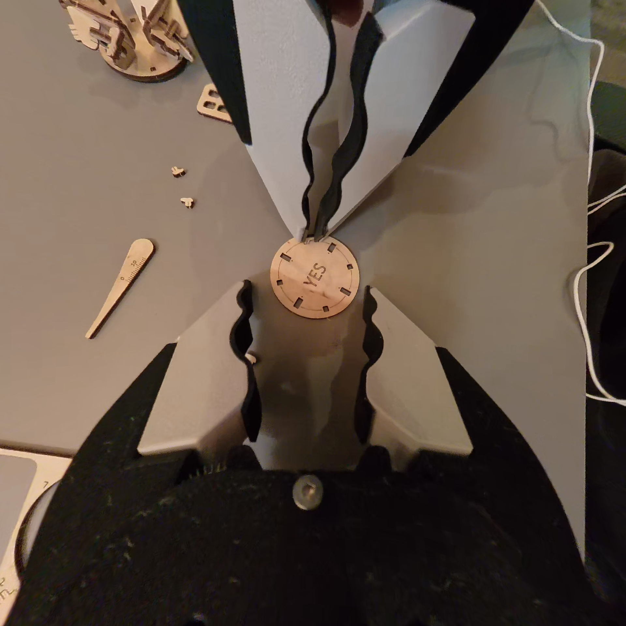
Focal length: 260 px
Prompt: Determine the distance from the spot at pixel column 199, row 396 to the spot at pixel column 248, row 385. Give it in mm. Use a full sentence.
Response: The segment joining the spot at pixel column 199, row 396 and the spot at pixel column 248, row 385 has a length of 14 mm.

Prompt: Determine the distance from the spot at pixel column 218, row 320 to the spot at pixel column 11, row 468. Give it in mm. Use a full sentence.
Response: The segment joining the spot at pixel column 218, row 320 and the spot at pixel column 11, row 468 has a length of 122 mm.

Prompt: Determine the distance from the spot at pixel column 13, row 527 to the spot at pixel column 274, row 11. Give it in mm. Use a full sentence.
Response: The segment joining the spot at pixel column 13, row 527 and the spot at pixel column 274, row 11 has a length of 214 mm.

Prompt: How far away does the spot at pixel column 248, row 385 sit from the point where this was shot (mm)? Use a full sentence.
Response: From the lens, the spot at pixel column 248, row 385 is about 77 mm away.

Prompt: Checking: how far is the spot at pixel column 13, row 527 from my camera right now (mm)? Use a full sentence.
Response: The distance between the camera and the spot at pixel column 13, row 527 comes out to 116 mm.

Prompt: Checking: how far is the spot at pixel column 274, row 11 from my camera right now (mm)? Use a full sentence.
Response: Along the camera's viewing axis, the spot at pixel column 274, row 11 is 65 mm out.

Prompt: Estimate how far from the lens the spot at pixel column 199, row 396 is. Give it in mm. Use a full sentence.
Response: From where the picture was taken, the spot at pixel column 199, row 396 is about 73 mm away.

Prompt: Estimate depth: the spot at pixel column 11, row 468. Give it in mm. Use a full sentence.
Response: By my estimate, the spot at pixel column 11, row 468 is 120 mm from the camera.

